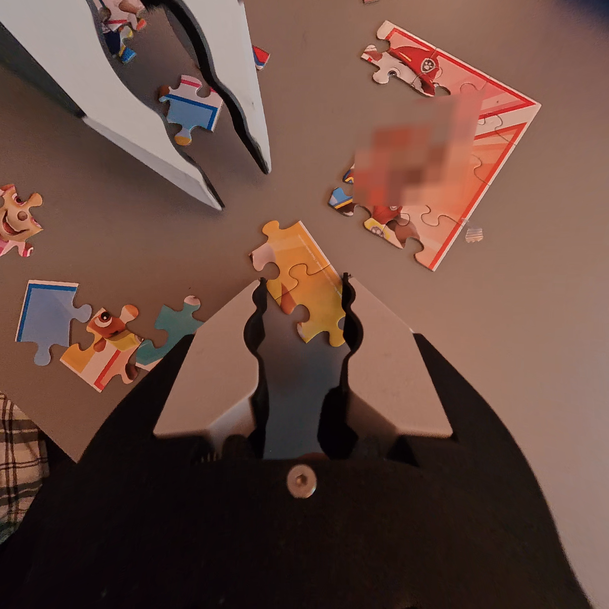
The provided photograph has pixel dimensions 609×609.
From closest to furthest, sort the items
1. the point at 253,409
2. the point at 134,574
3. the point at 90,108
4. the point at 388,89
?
the point at 134,574 < the point at 253,409 < the point at 90,108 < the point at 388,89

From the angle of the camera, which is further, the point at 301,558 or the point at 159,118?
the point at 159,118

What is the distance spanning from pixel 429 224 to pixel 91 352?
8.60 inches

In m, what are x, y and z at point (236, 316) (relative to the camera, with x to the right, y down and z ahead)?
(-0.027, 0.005, 0.100)

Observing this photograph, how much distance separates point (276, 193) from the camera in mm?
163

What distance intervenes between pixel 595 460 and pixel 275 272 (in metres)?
0.205

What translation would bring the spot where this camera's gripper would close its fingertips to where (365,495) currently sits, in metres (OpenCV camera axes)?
(0.011, 0.050, -0.105)

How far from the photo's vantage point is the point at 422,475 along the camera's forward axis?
0.166 ft

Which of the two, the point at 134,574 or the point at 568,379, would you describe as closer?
the point at 134,574

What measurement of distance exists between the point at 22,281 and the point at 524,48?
35.8 centimetres

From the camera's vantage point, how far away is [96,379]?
0.493 feet

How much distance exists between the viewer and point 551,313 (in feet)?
0.489

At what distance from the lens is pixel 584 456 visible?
0.139m

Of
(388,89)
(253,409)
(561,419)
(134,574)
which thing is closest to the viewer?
(134,574)

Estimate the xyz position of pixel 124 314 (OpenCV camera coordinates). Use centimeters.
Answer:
(-10.9, 0.6, 15.5)

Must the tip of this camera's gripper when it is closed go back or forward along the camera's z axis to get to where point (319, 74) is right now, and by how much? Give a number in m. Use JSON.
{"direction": "forward", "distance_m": 0.019}

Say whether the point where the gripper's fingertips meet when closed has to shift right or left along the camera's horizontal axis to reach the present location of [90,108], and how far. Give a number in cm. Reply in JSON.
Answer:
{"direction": "left", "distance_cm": 8.0}

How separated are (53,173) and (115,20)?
0.119 meters

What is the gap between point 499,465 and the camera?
0.183 ft

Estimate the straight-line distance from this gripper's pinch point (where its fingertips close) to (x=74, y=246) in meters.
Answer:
0.147

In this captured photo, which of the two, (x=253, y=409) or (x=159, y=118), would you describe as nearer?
(x=253, y=409)

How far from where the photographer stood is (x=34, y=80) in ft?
0.279

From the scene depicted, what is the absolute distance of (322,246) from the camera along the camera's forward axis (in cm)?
15.8

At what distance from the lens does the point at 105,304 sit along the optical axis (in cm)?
15.6

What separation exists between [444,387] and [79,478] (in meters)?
0.090

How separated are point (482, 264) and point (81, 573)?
0.193 metres

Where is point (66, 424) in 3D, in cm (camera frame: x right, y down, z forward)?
(-13.7, 6.9, 14.8)
